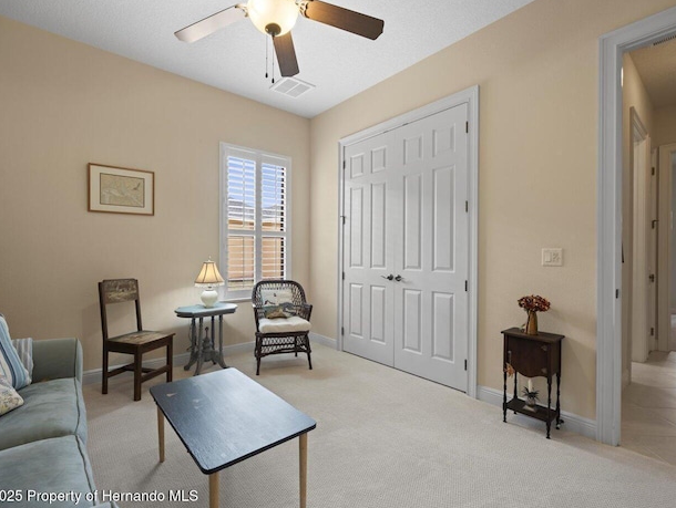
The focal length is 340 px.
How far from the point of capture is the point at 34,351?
84.2 inches

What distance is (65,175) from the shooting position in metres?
3.08

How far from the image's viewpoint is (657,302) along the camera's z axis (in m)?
4.32

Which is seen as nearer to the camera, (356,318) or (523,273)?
(523,273)

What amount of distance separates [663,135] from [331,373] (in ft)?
15.8

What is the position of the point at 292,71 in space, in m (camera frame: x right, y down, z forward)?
(-0.30, -1.20, 2.24)

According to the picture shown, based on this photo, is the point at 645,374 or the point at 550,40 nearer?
the point at 550,40

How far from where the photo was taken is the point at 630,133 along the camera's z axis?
308 centimetres

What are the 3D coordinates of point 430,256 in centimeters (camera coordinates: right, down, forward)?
(89, 2, 335)

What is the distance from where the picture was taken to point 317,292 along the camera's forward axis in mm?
4798

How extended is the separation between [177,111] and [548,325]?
4.10 meters

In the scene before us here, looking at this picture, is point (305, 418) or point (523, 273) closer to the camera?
point (305, 418)

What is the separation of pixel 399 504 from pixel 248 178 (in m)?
3.71

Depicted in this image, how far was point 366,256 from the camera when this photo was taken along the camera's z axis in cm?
404

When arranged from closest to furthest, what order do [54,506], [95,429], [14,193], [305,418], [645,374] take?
1. [54,506]
2. [305,418]
3. [95,429]
4. [14,193]
5. [645,374]

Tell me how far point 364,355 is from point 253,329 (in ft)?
4.77

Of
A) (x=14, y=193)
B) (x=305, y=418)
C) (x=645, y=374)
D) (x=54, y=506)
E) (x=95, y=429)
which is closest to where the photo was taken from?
(x=54, y=506)

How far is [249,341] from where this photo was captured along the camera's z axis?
436 cm

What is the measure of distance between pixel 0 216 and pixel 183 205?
1493 mm

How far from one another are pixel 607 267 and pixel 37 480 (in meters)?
3.09

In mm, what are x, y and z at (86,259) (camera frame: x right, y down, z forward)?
(-2380, 53, 3201)

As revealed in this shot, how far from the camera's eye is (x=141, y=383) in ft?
9.52

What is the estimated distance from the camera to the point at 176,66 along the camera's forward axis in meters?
3.56
